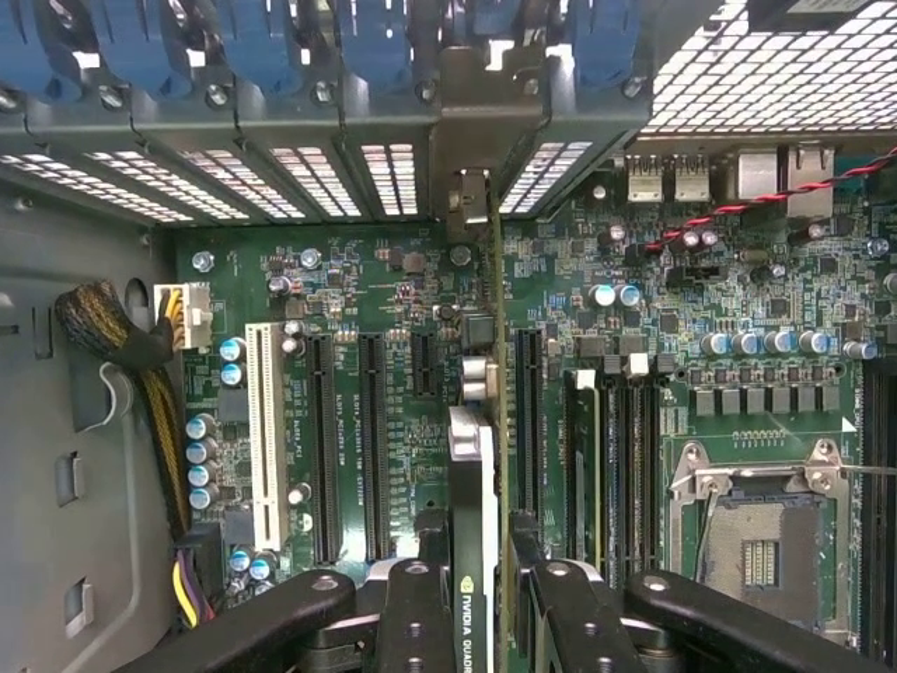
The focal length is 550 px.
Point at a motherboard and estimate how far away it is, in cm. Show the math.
Position in the image: (687, 384)
Edges: (183, 361), (867, 410)
Span in the image = √((867 − 183)² + (410 − 361)²) = 686 px
True span ≈ 27.7 cm
Distance from the camera = focal length × true span / span in the image = 550 × 27.7 / 686 = 22.2 cm
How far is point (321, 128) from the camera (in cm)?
11.0
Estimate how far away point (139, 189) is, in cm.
15.3
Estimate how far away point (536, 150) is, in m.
0.127
